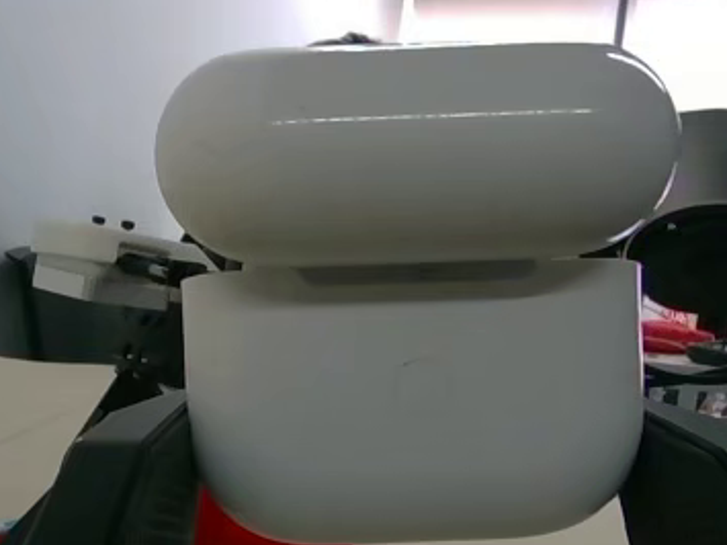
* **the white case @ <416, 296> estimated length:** 5.0 cm
